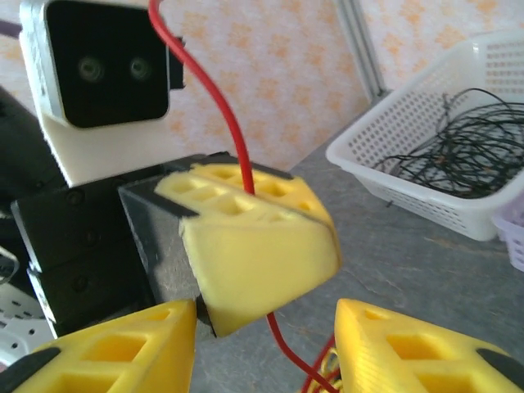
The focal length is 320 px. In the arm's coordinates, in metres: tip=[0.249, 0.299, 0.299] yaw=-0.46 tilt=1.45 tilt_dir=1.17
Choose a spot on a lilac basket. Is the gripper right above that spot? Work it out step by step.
Lilac basket: pixel (508, 220)
Spot straight below the gripper: (266, 314)
Gap right in the image: about 0.157 m
Gap up in the image: about 0.183 m
Image right, in the arm's axes = (cos(yaw), sin(yaw)) = (cos(-0.46), sin(-0.46)) = (0.896, -0.444)
Image up, in the arm's axes = (-sin(yaw), cos(yaw)) = (0.444, 0.896)
Move = gap right * image right + gap up * image up = 0.157 * (0.896, -0.444) + 0.183 * (0.444, 0.896) = (0.222, 0.094) m
Goal = tip + move = (0.249, 0.299) + (0.222, 0.094) = (0.471, 0.393) m
Distance to move = sqrt(0.222^2 + 0.094^2) = 0.241 m
Lined up (within 0.02 m)? 0.241 >= 0.02, so no
